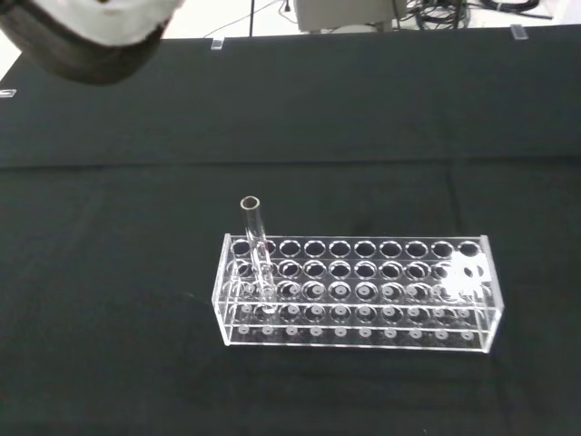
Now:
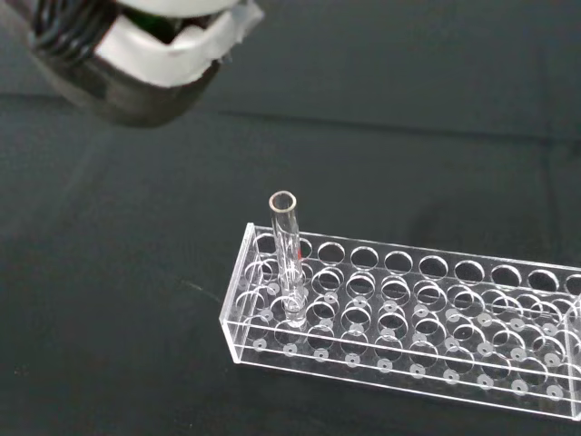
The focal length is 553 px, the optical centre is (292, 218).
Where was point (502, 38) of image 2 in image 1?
[407, 89]
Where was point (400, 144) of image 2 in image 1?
[337, 174]
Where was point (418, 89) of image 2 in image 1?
[346, 132]
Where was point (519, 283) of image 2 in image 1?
[427, 253]
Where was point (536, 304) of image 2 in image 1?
[444, 269]
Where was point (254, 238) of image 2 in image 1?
[231, 244]
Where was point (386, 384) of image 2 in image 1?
[342, 343]
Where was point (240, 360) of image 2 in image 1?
[229, 341]
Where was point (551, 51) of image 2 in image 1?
[445, 95]
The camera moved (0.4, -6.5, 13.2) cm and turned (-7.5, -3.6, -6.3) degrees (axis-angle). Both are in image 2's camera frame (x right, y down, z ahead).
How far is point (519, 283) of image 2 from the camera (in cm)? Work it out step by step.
Match in image 1: (427, 253)
Lens distortion: small
Without the rotation = (427, 253) rotated by (7.5, 3.6, 6.3) degrees = (463, 197)
Shift in y = 197 − 283 = -86 px
Pixels from centre = 197 − 218 = -21 px
Depth = (focal length × move down − pixels from centre × move ahead) ÷ shift = (553 × (-6.5) − (-21) × 13.2) ÷ (-86) = (-3594.5 − (-277.2)) ÷ (-86) = -3317.3 ÷ (-86) = 38.6 cm
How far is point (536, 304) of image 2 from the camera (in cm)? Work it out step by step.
Match in image 1: (444, 269)
Lens distortion: small
Without the rotation = (444, 269) rotated by (7.5, 3.6, 6.3) degrees = (478, 215)
Shift in y = 215 − 304 = -89 px
Pixels from centre = 215 − 218 = -3 px
Depth = (focal length × move down − pixels from centre × move ahead) ÷ shift = (553 × (-6.5) − (-3) × 13.2) ÷ (-89) = (-3594.5 − (-39.6)) ÷ (-89) = -3554.9 ÷ (-89) = 39.9 cm
